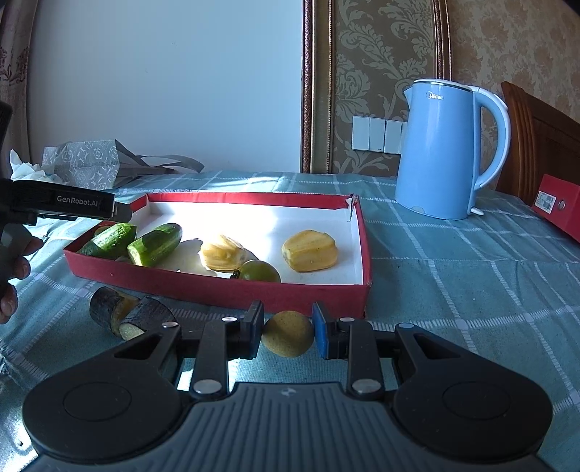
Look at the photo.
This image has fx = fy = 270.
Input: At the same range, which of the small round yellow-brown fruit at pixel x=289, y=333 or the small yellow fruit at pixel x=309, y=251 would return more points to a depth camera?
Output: the small yellow fruit
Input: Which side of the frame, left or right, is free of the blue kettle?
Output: left
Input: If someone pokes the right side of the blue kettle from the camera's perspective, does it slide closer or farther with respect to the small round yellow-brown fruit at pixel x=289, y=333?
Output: closer
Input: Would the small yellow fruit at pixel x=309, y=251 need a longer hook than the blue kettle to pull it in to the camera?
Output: no
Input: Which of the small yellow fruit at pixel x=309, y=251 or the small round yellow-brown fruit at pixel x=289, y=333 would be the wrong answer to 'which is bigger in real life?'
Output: the small round yellow-brown fruit
